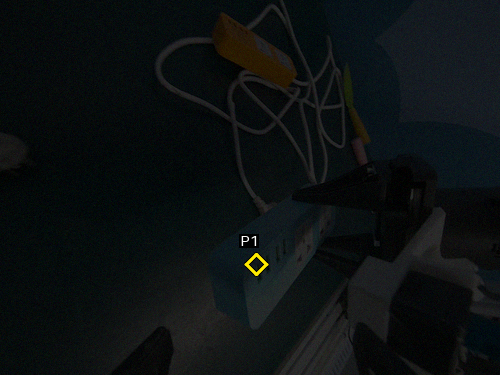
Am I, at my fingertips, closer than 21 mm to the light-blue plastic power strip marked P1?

No.

